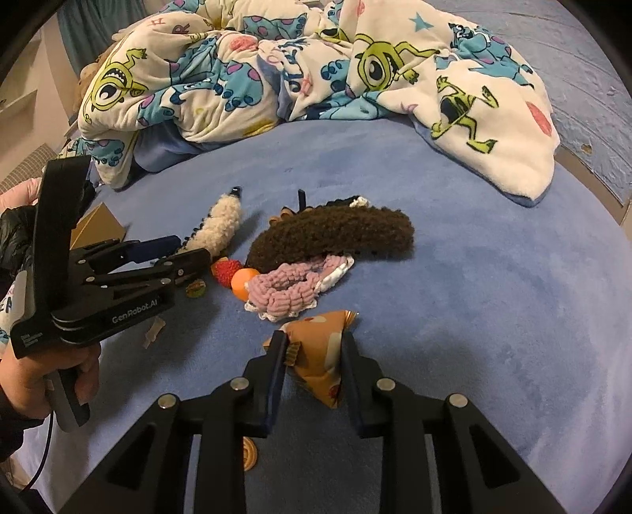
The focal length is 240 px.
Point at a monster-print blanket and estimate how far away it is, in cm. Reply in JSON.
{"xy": [464, 109], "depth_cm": 19.6}
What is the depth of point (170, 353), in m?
0.167
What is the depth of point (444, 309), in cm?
13.6
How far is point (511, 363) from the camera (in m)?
0.099
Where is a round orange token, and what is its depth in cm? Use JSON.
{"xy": [242, 275], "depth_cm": 17.6}
